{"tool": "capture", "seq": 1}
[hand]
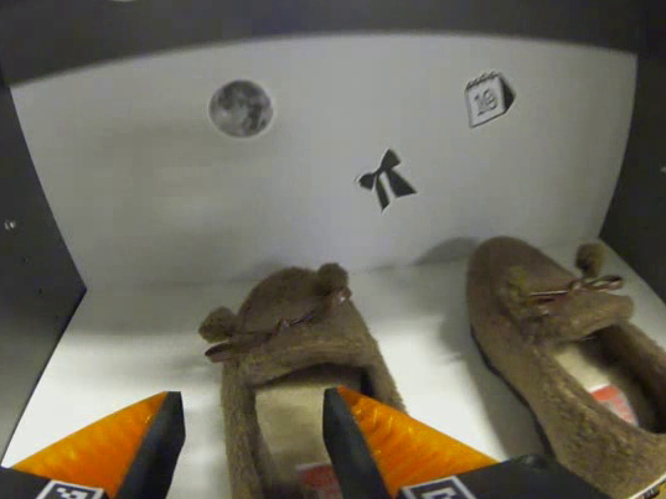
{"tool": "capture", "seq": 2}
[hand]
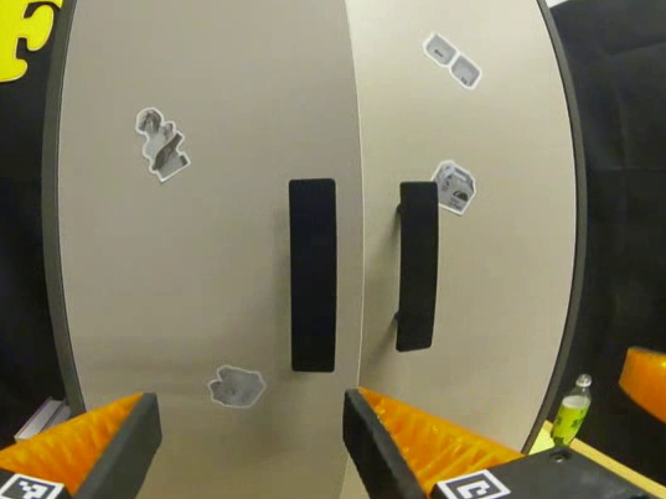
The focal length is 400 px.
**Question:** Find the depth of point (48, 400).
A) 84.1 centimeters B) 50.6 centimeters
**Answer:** B

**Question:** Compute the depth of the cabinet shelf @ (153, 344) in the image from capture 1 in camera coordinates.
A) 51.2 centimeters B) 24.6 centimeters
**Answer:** B

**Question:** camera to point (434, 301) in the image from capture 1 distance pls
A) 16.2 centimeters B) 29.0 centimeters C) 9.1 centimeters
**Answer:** B

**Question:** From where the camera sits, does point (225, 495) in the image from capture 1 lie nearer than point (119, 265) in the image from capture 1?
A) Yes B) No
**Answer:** A

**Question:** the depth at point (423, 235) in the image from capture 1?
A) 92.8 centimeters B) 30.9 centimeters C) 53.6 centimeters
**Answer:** B

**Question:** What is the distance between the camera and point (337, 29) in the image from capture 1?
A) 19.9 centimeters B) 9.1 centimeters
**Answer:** A

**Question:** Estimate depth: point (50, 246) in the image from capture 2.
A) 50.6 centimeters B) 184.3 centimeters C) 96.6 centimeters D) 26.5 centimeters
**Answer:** D

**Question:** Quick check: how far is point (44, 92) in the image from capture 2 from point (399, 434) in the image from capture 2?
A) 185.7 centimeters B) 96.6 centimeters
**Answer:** B

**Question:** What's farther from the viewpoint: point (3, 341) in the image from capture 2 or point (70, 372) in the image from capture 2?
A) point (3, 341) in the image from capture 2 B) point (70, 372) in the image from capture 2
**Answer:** A

